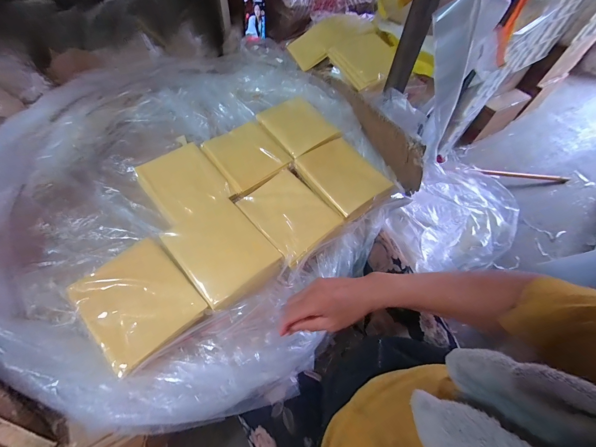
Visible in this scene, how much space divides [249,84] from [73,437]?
2.996 ft

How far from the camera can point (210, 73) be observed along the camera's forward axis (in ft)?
2.74

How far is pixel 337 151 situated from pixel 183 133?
0.43m

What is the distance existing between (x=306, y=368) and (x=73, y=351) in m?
0.39

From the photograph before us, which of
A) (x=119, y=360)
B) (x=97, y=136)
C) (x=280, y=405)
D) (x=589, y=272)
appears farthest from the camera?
(x=589, y=272)

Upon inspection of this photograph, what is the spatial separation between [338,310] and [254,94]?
29.69 inches

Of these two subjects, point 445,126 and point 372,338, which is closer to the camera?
point 372,338

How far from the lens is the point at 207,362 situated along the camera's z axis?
0.41 m

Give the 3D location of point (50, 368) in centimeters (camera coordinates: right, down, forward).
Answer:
(-35.7, 20.8, 36.9)

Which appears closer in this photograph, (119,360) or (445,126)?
(119,360)

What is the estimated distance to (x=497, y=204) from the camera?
100.4 cm

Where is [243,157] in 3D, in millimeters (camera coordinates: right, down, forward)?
(-137, -168, 648)

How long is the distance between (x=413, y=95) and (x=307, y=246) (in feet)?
1.87

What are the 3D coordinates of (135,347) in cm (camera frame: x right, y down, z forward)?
(-25.0, 19.1, 39.5)

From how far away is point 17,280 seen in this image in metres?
0.47

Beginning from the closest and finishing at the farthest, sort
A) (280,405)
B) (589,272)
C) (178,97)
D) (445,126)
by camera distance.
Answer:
(280,405), (445,126), (178,97), (589,272)

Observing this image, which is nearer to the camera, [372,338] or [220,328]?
[220,328]

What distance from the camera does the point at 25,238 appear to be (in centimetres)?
50.7

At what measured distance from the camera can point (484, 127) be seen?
146.1 centimetres

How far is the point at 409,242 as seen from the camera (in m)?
0.90

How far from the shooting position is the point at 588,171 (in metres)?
1.42

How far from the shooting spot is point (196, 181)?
23.66 inches

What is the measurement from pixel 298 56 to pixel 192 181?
55.1 centimetres
